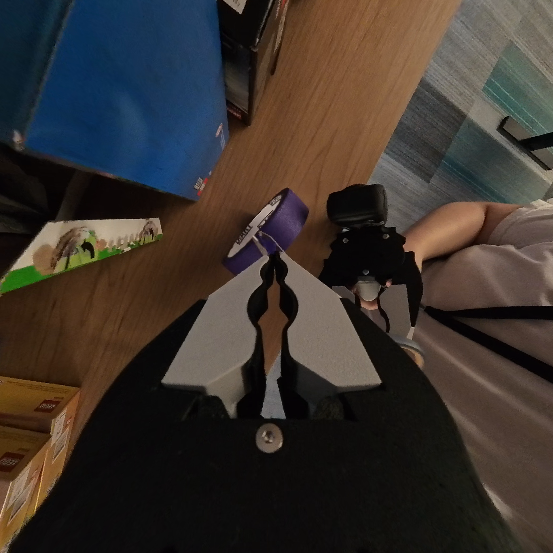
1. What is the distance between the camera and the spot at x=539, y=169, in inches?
Approximately 65.4 inches.
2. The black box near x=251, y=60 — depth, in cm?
Approximately 12.2 centimetres.
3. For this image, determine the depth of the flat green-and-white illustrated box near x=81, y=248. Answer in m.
Approximately 0.120 metres.
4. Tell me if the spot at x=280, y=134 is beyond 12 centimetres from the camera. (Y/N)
Y.
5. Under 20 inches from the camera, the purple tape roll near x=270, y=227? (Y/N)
Y.
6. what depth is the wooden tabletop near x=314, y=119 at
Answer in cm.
Approximately 25.3 centimetres.
